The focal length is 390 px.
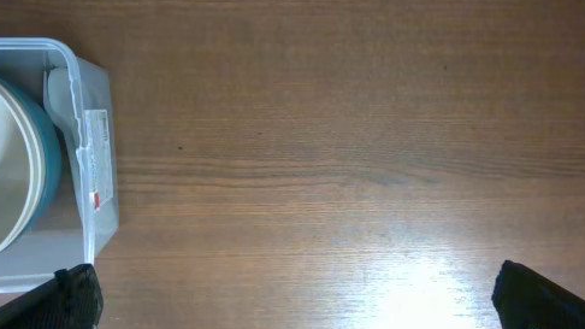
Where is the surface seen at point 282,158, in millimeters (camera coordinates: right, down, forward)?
(-10, -7, 396)

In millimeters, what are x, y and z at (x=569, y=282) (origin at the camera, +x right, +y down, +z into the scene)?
(314, 133, 449)

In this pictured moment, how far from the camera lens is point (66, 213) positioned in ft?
1.25

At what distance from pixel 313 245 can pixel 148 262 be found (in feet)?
0.55

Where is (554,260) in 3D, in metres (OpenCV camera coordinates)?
(0.293, 0.107, 0.443)

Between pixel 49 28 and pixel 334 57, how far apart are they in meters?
0.27

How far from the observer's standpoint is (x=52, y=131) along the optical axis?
0.34 metres

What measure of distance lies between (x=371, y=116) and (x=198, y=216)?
0.666 feet

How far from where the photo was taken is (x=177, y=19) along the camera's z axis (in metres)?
0.37

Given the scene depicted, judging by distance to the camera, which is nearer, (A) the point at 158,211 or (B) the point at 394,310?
(A) the point at 158,211

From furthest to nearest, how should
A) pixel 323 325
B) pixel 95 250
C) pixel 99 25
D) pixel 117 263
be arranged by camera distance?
pixel 323 325, pixel 117 263, pixel 99 25, pixel 95 250

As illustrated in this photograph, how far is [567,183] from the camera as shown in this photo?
0.43 meters

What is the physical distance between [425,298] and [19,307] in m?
0.43

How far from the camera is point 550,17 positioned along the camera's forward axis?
0.40 metres

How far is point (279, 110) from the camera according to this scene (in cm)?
38.9

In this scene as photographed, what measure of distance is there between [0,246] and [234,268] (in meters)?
0.20

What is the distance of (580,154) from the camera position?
42.7 cm

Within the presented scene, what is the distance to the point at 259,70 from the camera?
381mm

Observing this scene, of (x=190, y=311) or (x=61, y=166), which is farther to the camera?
(x=190, y=311)

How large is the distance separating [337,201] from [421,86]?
0.484 feet

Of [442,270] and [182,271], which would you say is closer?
[182,271]

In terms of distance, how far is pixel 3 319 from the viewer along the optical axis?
0.07m

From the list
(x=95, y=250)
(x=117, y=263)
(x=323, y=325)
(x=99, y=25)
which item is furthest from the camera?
(x=323, y=325)
